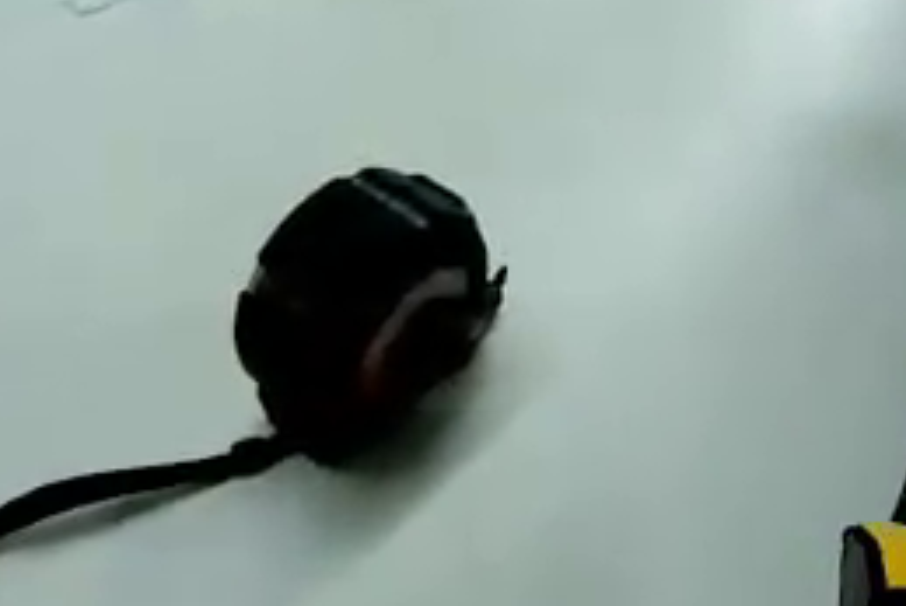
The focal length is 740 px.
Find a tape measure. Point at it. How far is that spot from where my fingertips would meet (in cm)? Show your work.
Where the fingertips would meet: pixel (457, 543), depth ~ 11.6 cm
Tape measure: pixel (365, 310), depth ~ 20.2 cm
Ahead = object depth - fingertip depth = 20.2 - 11.6 = 8.6 cm
Right of the fingertips ~ -2.3 cm
Down from the fingertips ~ -2.7 cm
Straight-line distance = sqrt(ahead**2 + right**2 + down**2) = sqrt(8.6**2 + (-2.3)**2 + (-2.7)**2) = 9.3 cm
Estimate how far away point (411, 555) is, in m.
0.214
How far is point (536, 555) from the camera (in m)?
0.216
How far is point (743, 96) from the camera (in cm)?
46.5
